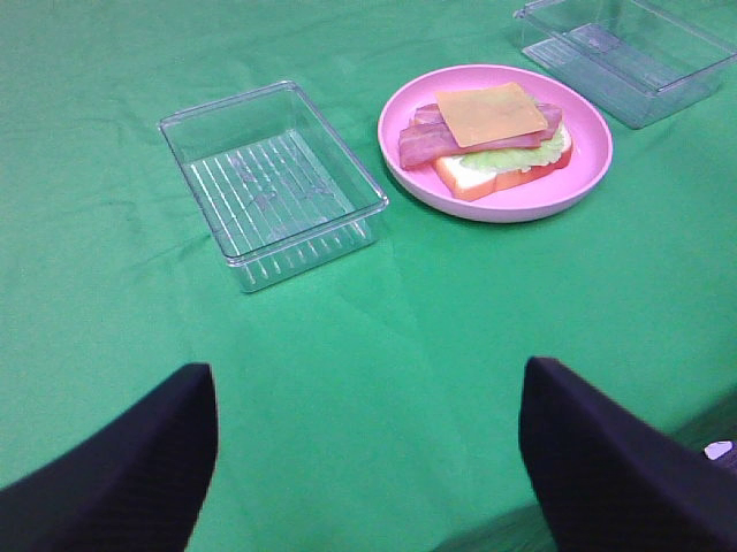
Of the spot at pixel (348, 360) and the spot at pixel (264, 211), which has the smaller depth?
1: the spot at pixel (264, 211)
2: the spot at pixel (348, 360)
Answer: 2
